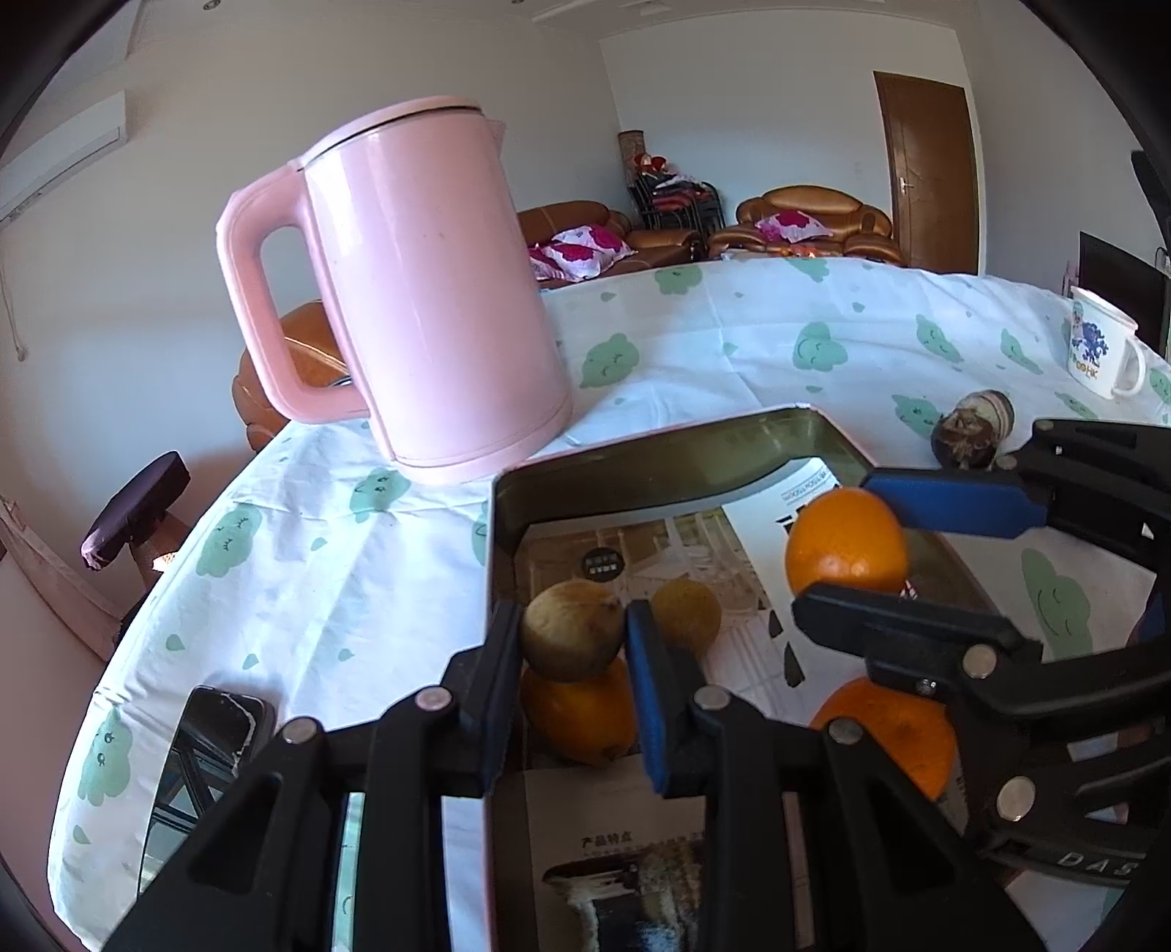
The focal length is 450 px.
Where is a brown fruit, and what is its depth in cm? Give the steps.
Location: (571, 629)
Endpoints: (521, 630), (623, 630)
Size in the image = 623 − 521 = 102 px
True size ≈ 2.5 cm
Depth = focal length × true size / size in the image = 450 × 2.5 / 102 = 11.0 cm
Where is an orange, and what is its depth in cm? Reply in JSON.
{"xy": [847, 537], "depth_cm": 9.2}
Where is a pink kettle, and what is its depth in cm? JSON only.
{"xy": [400, 203], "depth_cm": 18.1}
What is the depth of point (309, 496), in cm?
28.3
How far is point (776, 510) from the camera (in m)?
0.191
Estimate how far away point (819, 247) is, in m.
2.391
